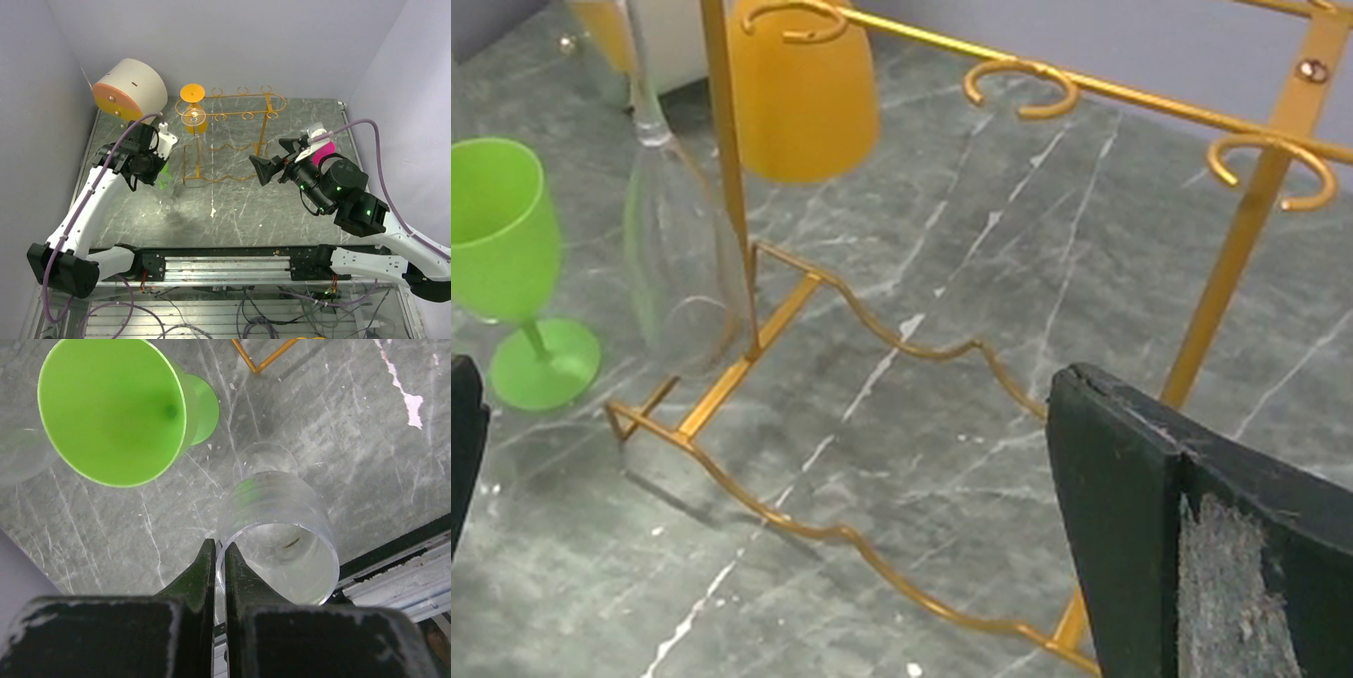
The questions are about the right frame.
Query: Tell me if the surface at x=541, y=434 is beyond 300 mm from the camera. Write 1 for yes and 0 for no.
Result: 1
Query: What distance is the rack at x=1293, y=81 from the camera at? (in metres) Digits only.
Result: 0.298
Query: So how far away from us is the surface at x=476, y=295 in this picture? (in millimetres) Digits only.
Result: 510
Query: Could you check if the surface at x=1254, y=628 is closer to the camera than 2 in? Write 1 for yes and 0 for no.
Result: 0
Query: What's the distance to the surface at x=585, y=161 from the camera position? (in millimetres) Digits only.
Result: 747
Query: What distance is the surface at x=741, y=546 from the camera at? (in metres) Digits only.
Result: 0.557
